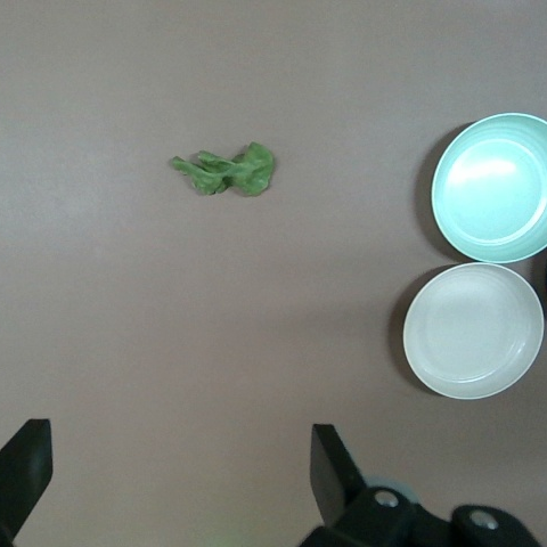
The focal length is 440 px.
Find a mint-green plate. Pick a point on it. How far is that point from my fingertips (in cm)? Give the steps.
Where the fingertips would meet: at (182, 445), depth: about 16.4 cm
Mint-green plate: at (500, 188), depth: about 60.3 cm
Forward = object depth - fingertip depth = 60.3 - 16.4 = 43.9 cm
Right of the fingertips: about 41.1 cm
Down from the fingertips: about -18.6 cm
Distance = sqrt(forward^2 + right^2 + down^2) = sqrt(43.9^2 + 41.1^2 + (-18.6)^2) = 62.9 cm
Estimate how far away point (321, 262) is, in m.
0.624
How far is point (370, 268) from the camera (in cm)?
62.5
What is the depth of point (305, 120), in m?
0.597
